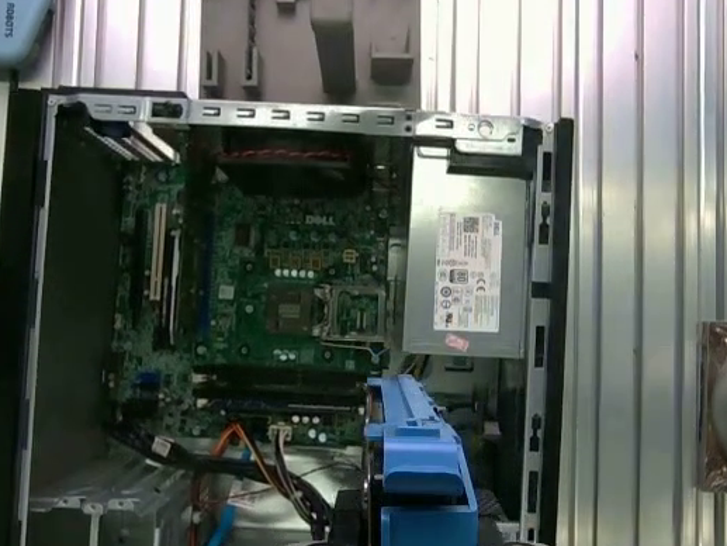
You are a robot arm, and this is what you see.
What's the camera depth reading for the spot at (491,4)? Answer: 551 mm
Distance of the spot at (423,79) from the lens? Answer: 543 mm
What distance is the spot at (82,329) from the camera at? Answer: 431 mm
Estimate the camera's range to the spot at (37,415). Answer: 353 mm
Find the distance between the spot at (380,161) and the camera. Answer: 411 mm
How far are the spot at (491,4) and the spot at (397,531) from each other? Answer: 549 mm
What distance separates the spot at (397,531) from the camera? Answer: 118 mm
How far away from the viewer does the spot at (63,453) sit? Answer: 399 mm
